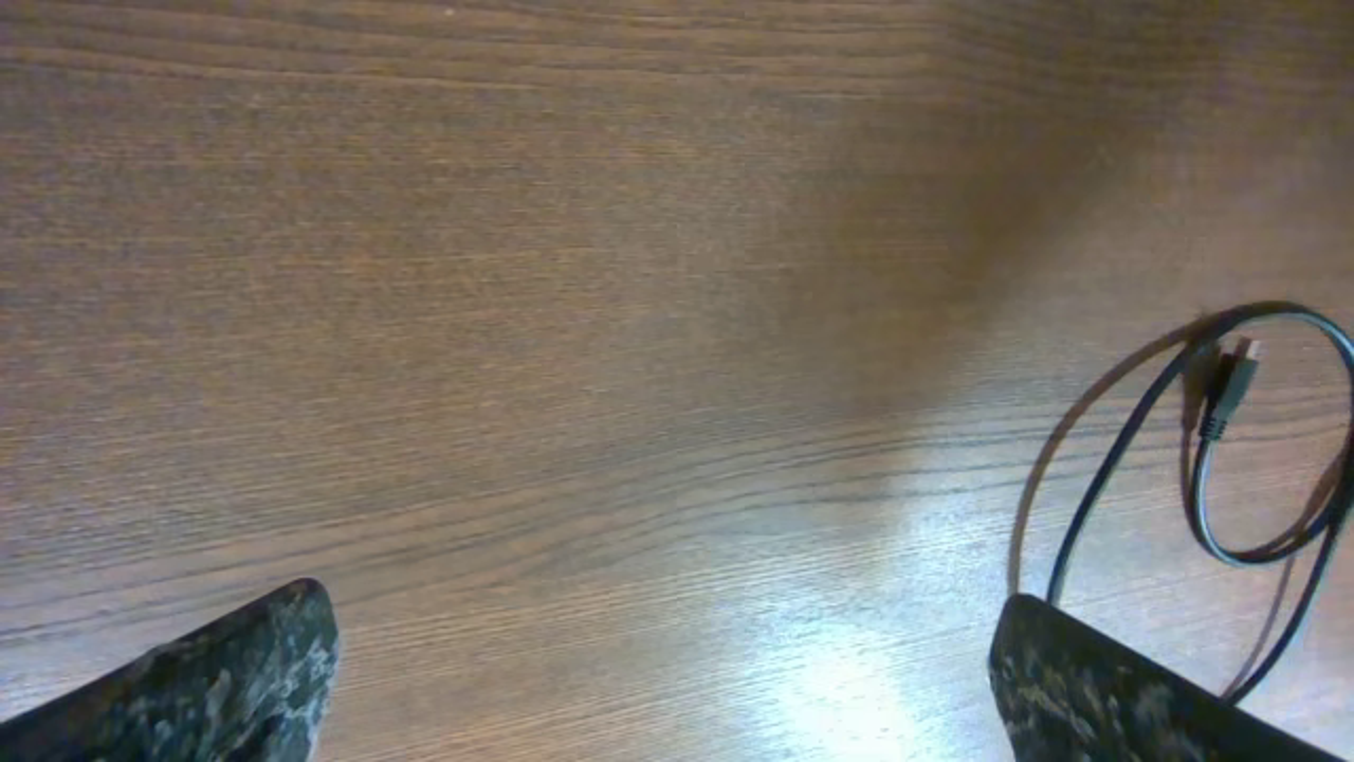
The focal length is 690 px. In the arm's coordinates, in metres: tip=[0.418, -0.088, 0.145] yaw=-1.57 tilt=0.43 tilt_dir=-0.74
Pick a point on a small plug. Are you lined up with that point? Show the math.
Small plug: pixel (1238, 363)
Spot straight below the gripper: (544, 416)
Gap right in the image ≈ 0.333 m
Gap up in the image ≈ 0.013 m
Image right, in the arm's axes = (cos(yaw), sin(yaw)) = (cos(-1.57), sin(-1.57)) = (0.001, -1.000)
Image up, in the arm's axes = (-sin(yaw), cos(yaw)) = (1.000, 0.001)
Move = gap right · image right + gap up · image up = 0.333 · (0.001, -1.000) + 0.013 · (1.000, 0.001) = (0.013, -0.333) m
Goal = tip + move = (0.418, -0.088) + (0.013, -0.333) = (0.431, -0.421) m
Distance to move = √(0.013² + (-0.333)²) = 0.333 m
Lined up (within 0.02 m)? 0.333 ≥ 0.02, so no
